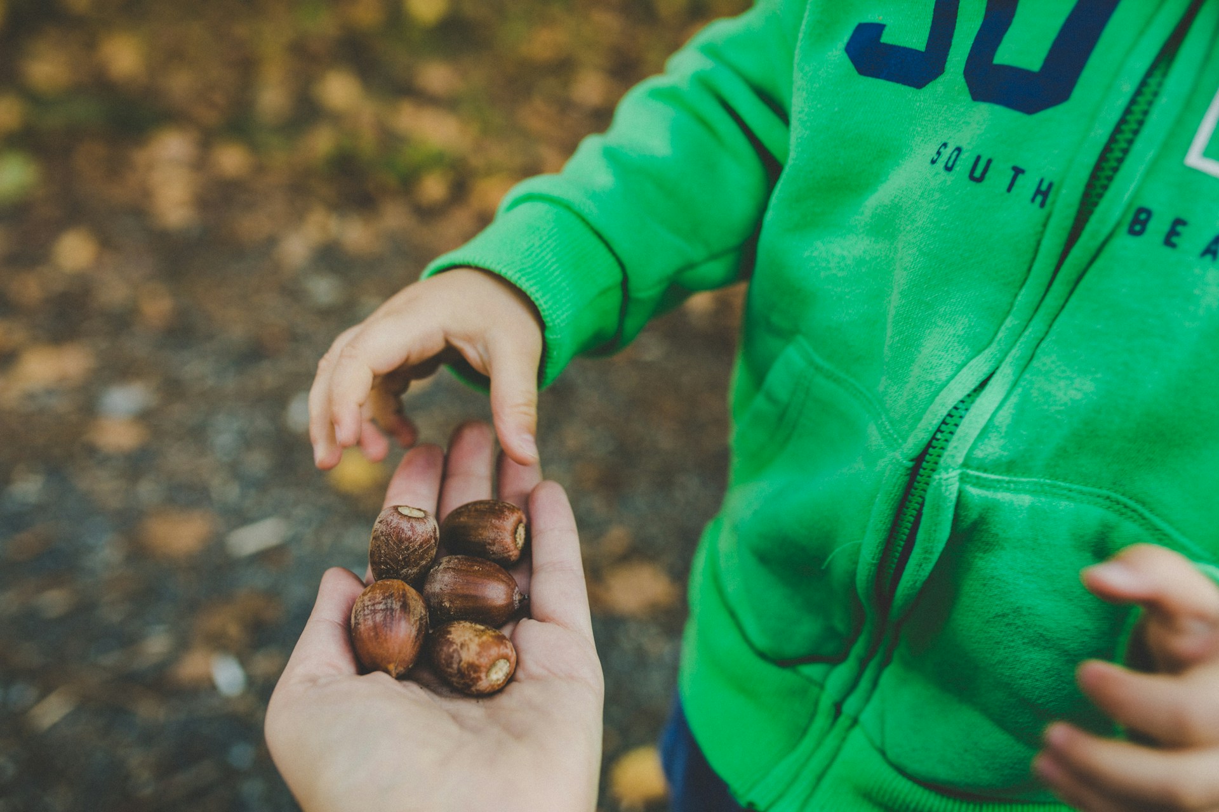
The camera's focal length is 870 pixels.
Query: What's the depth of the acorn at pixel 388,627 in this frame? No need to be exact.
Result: About 0.25 m
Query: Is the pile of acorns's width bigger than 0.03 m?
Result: Yes
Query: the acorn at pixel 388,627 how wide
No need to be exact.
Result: About 0.02 m
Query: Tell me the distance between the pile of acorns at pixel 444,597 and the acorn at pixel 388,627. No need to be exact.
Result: About 0.03 m
